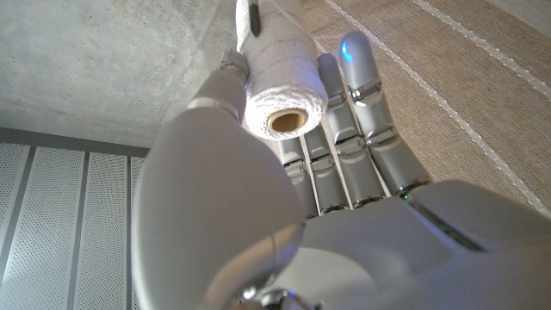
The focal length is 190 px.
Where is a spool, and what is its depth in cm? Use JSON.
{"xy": [286, 84], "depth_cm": 10.0}
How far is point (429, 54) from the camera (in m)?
0.430
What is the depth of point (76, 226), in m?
0.855
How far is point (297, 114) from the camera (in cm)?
11.6
